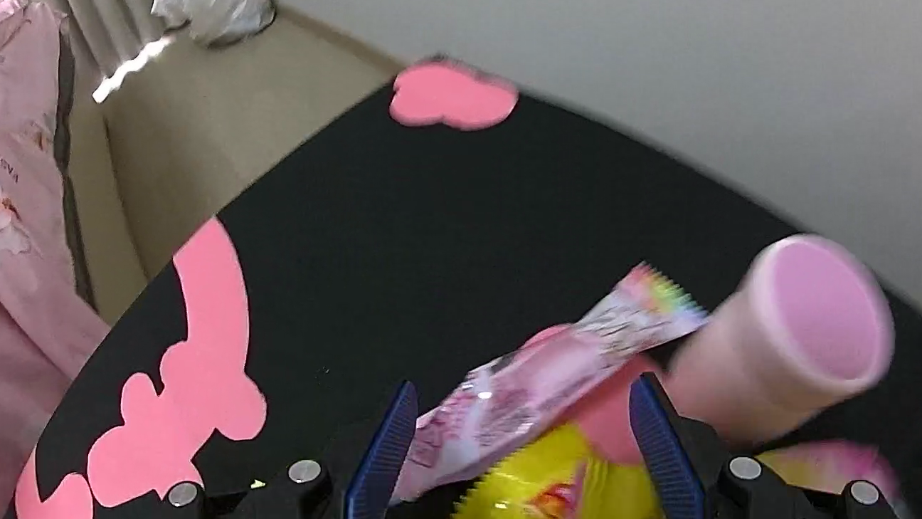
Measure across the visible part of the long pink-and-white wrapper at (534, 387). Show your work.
Physical size ≈ 2.6 cm
Edge pixels: (511, 352), (557, 422)
Apparent size = √((557 - 511)² + (422 - 352)²) = 84 px
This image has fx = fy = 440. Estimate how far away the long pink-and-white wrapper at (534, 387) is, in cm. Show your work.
Depth = focal length · physical size / apparent size = 440 · 2.6 / 84 = 13.6 cm
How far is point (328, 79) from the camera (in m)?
0.94
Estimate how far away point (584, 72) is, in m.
0.61
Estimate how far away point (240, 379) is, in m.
0.14
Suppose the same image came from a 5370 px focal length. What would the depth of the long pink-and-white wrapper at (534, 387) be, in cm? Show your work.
Depth = focal length · physical size / apparent size = 5370 · 2.6 / 84 = 166.2 cm
